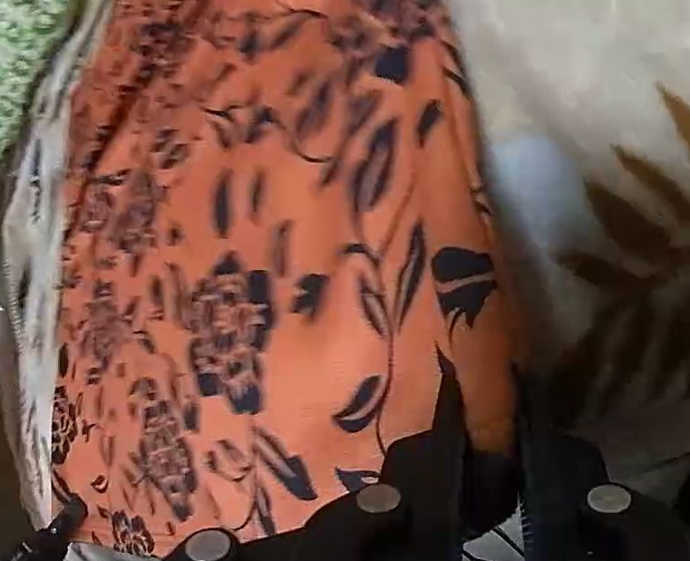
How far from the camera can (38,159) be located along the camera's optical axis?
32.29 inches

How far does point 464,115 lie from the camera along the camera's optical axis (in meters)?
0.146

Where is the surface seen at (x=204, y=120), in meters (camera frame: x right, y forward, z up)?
(-0.080, 0.290, 0.084)

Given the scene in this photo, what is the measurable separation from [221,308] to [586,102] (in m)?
0.182

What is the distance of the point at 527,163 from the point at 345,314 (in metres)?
0.079

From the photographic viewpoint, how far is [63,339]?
498 mm

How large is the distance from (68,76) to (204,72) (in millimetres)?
577

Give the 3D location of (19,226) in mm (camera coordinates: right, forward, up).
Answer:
(-596, 877, 81)

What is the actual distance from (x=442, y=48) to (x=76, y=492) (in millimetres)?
501

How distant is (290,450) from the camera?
8.49 inches

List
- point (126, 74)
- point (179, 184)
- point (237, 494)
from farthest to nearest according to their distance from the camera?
point (126, 74)
point (179, 184)
point (237, 494)

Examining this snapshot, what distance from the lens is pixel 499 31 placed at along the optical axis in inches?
5.59

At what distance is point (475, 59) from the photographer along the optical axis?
0.150 m

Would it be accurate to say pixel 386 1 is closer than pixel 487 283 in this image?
No

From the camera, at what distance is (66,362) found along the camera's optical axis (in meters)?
0.484

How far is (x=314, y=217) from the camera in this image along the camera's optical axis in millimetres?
205

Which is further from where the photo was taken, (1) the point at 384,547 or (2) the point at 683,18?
(2) the point at 683,18

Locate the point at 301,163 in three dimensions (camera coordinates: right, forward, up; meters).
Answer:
(-0.018, 0.215, 0.045)

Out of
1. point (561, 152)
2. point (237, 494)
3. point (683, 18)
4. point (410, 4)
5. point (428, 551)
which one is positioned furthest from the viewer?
point (237, 494)

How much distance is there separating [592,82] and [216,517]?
0.266 m

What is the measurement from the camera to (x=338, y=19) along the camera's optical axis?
0.210m

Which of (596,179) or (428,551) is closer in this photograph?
(428,551)

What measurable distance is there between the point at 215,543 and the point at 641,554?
0.060m
